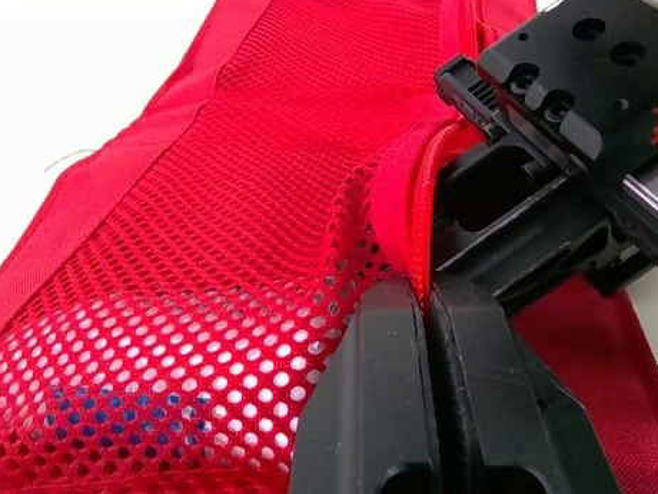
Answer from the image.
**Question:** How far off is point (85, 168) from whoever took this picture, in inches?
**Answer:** About 8.1 inches.

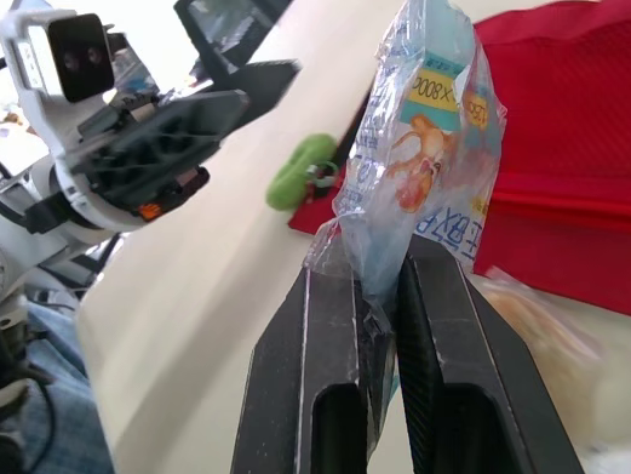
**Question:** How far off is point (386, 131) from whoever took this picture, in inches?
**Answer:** About 3.0 inches.

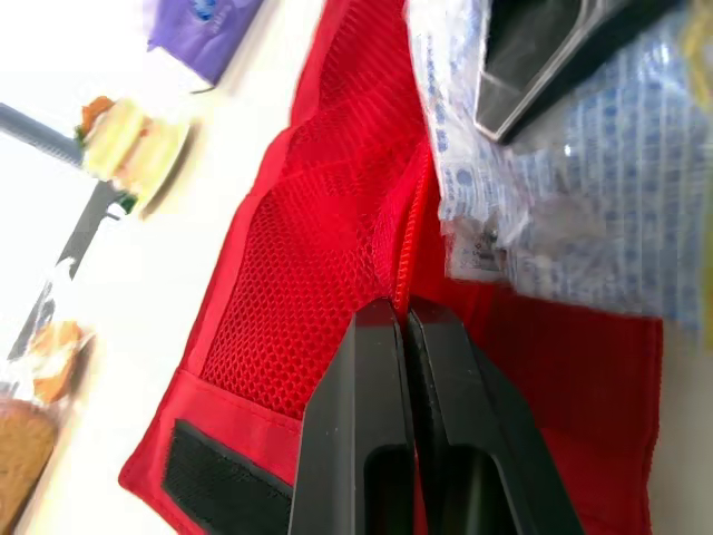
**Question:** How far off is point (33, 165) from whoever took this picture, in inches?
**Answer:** About 23.2 inches.

